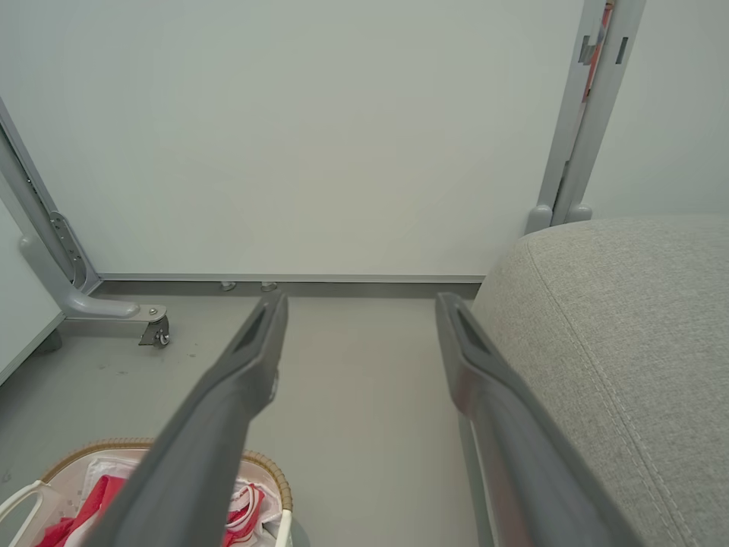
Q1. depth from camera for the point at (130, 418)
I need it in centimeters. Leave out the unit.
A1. 60.9

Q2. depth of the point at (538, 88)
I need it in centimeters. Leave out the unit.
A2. 56.8

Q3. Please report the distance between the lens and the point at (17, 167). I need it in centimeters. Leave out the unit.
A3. 64.5

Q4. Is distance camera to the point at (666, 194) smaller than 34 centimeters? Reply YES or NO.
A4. NO

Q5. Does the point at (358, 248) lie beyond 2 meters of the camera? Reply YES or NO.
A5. NO

